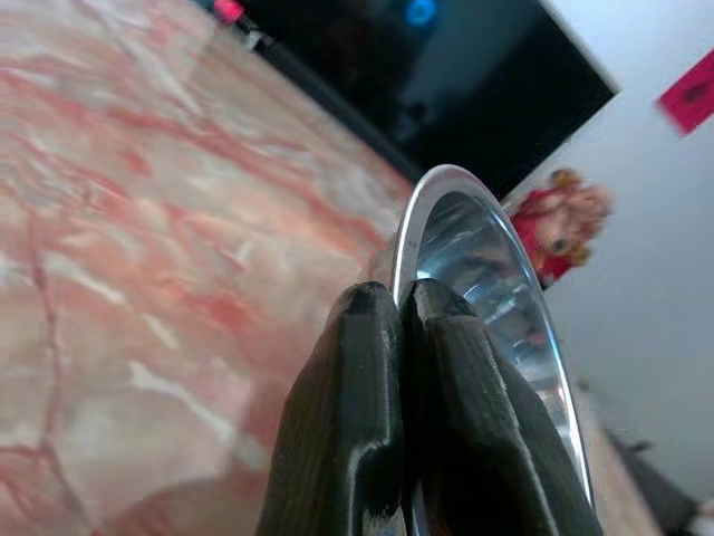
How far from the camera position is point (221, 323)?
0.25 meters

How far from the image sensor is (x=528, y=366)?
20.6 centimetres

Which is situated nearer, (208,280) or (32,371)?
(32,371)

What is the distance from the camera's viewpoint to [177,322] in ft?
0.74

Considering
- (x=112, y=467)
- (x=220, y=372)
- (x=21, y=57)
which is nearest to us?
(x=112, y=467)

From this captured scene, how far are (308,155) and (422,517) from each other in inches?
21.21

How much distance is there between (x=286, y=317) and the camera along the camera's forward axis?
0.29 meters

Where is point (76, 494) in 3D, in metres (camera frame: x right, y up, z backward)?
(-0.091, -0.071, -0.144)

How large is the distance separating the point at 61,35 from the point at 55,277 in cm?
25.9

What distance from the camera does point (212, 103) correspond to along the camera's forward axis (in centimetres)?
46.4

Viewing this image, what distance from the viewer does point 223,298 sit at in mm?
263

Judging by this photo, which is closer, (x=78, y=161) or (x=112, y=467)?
(x=112, y=467)

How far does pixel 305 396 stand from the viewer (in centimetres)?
6.6

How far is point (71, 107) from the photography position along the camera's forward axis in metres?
0.29

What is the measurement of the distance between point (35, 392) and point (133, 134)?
0.22 metres

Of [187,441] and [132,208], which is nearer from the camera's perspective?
[187,441]

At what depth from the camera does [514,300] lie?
20.4 centimetres

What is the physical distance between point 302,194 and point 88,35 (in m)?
0.23

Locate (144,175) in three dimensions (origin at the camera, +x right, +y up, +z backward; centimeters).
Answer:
(-14.1, 6.1, -29.2)

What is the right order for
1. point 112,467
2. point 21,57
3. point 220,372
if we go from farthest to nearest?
point 21,57
point 220,372
point 112,467

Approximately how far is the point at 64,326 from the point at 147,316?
3.8 cm

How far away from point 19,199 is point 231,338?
119 millimetres

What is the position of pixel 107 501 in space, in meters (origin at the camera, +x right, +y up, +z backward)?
(-0.084, -0.076, -0.148)
